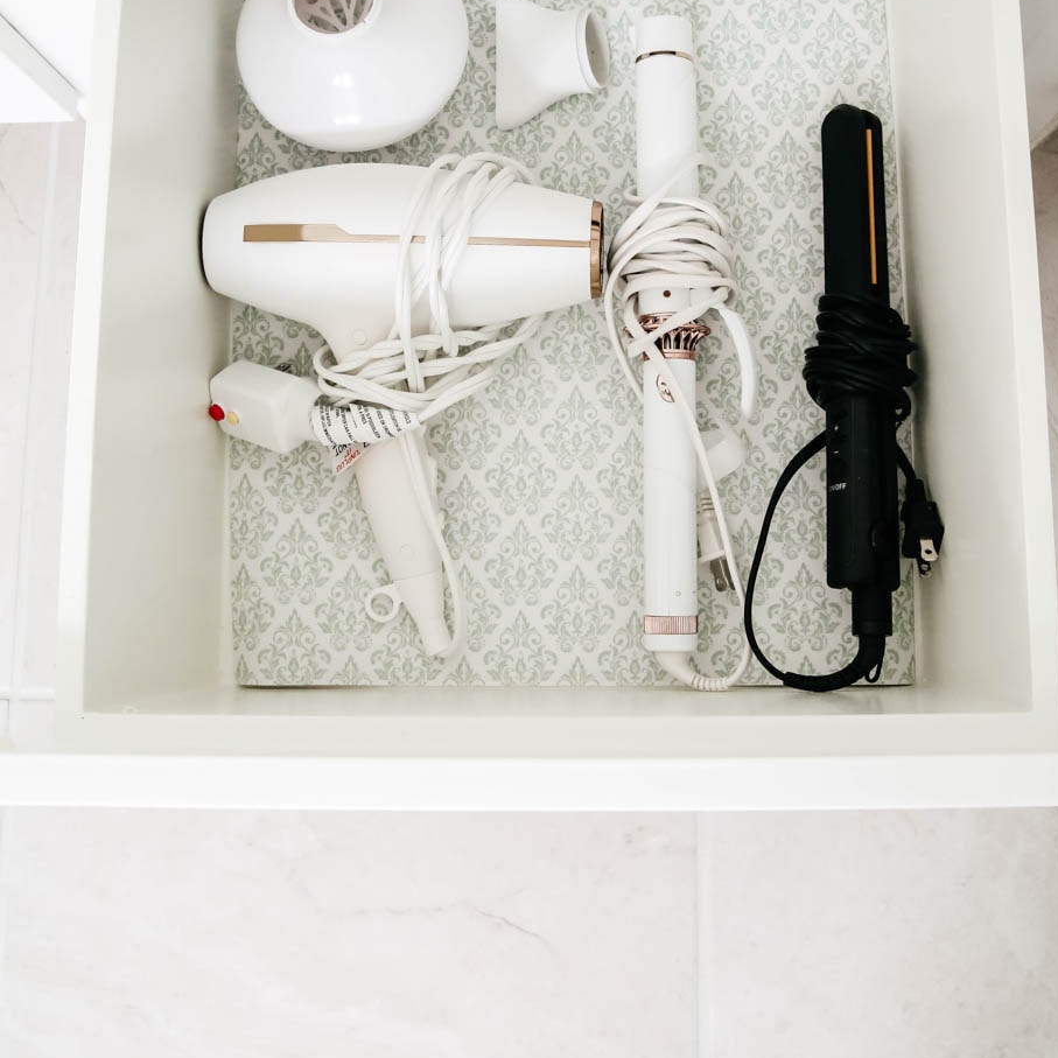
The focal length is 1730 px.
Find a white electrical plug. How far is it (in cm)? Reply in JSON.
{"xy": [263, 406], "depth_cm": 89.2}
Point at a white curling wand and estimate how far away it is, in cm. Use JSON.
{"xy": [672, 323], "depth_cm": 88.5}
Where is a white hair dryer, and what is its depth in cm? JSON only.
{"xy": [424, 278], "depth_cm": 87.2}
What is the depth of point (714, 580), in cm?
91.8
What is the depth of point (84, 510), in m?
0.781
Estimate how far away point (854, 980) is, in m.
1.015
